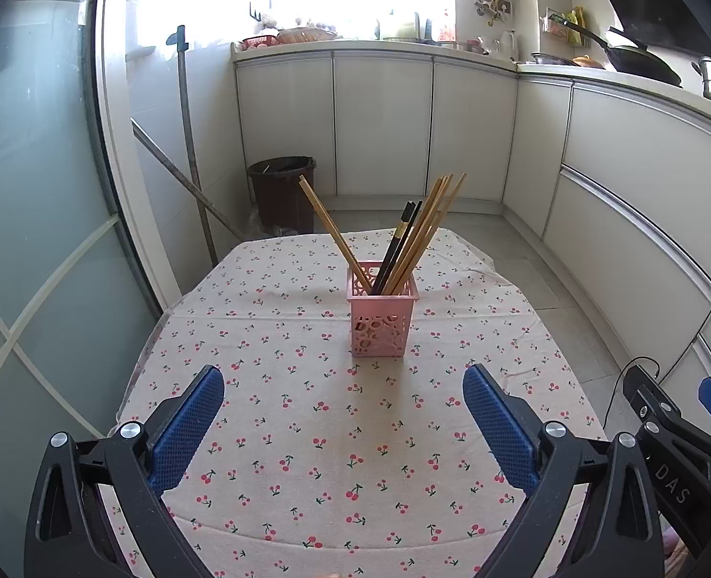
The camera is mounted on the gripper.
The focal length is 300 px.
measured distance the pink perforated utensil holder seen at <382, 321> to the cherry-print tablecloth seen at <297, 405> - 5 in
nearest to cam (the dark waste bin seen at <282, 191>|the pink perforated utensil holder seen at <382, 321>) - the pink perforated utensil holder
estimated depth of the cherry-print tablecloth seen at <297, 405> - 12 in
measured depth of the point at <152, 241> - 16 in
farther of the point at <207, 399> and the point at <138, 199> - the point at <138, 199>
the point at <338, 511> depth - 9 in
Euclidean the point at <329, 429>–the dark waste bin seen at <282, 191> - 34 in
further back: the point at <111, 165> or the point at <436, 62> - the point at <436, 62>
